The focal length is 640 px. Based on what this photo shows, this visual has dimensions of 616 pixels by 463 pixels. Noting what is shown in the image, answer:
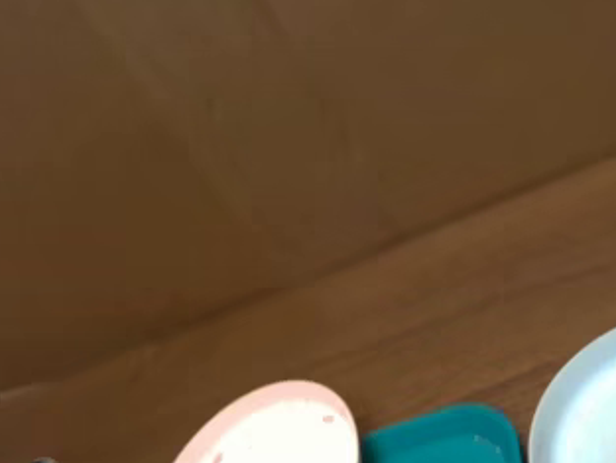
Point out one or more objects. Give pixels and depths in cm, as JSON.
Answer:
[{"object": "cardboard wall", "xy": [241, 87], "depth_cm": 63.8}]

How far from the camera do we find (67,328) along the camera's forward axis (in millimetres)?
877

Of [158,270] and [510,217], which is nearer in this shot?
[510,217]

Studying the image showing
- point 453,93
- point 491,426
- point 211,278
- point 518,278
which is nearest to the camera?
point 491,426

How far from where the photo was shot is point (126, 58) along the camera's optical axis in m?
0.641

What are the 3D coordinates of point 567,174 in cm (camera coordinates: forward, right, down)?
(62.7, 26.4, -5.8)

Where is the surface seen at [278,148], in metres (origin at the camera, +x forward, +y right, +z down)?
(0.669, -0.028, -0.084)

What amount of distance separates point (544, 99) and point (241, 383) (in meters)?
0.407

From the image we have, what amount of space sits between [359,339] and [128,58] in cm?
34.9

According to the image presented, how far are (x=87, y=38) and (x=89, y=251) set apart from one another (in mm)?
263

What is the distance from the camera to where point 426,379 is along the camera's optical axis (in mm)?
500

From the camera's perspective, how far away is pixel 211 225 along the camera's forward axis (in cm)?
73.8

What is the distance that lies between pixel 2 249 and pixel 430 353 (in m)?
0.559

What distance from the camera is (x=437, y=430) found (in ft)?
1.427

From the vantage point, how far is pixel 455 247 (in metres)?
0.637

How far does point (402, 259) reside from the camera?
0.677 meters

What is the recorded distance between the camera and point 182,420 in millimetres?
657

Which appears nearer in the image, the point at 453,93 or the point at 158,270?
the point at 453,93
